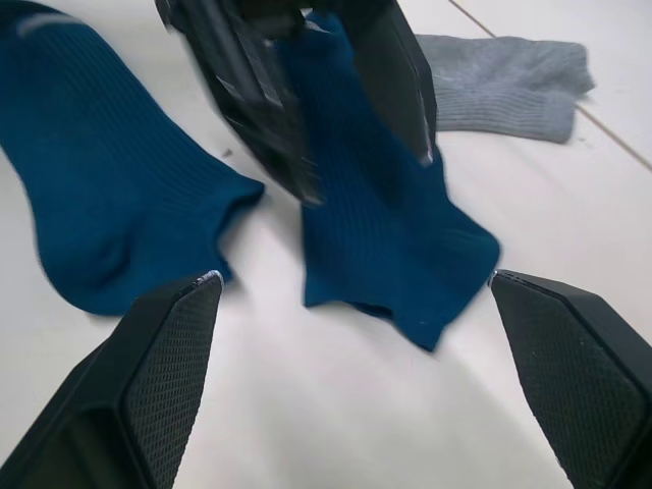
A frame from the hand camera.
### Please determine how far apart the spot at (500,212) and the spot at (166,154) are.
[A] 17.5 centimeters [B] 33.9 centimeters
[A]

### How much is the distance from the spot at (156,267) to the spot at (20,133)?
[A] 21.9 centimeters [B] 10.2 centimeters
[B]

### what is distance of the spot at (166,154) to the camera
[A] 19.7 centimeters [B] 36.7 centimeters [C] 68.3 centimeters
[A]

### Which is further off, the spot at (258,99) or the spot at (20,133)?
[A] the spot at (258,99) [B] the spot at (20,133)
[B]

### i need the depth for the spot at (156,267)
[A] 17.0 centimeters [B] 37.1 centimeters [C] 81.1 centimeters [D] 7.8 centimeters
[A]

